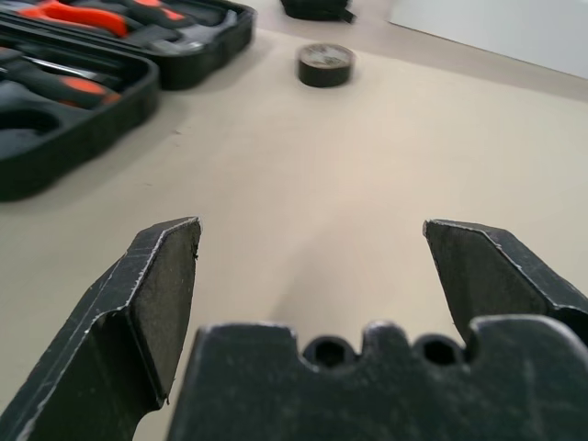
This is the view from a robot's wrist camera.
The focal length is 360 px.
Q1. Which is closer to where the photo was taken from, the point at (132, 44) or the point at (253, 21)? Answer in a sentence.
A1. The point at (132, 44) is nearer the lens.

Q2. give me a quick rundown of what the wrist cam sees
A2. The view is over a pale tabletop, with the two dark gripper fingers open at the bottom of the frame and nothing between them. An open black case holding tools with red-orange and black handles sits at the upper left. A dark roll of tape is near the top centre, with part of a black object and a white flat item at the top edge.

Q3. Distance from the tape roll at (327, 63) to the point at (132, 44), in centimetres? Tell me briefly.
A3. Around 15.2 cm, point to point.

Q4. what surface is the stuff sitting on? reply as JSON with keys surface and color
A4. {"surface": "tabletop", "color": "beige"}

